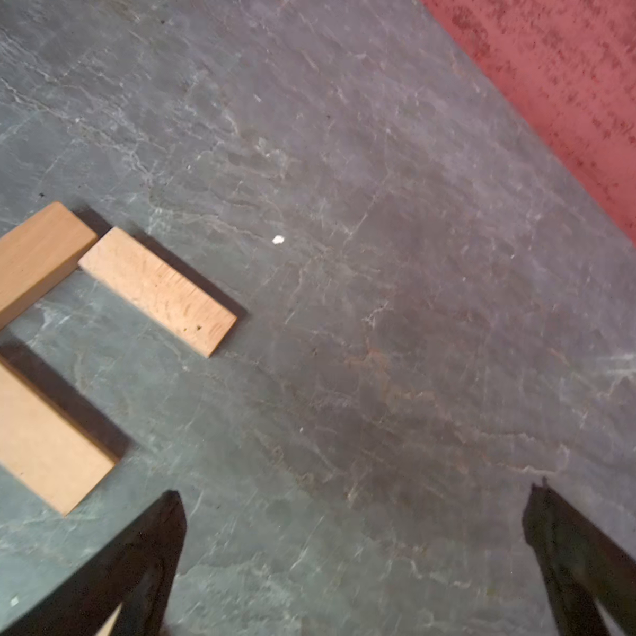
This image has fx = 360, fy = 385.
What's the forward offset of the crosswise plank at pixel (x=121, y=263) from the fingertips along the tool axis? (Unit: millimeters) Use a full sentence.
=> The fingertips would come level with the crosswise plank at pixel (x=121, y=263) after a forward move of 109 millimeters.
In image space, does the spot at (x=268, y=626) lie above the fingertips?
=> No.
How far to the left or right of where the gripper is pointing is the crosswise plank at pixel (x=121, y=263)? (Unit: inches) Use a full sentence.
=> The lateral move that lines the hand up with the crosswise plank at pixel (x=121, y=263) is 4.7 inches to the left.
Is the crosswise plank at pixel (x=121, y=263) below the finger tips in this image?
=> No.
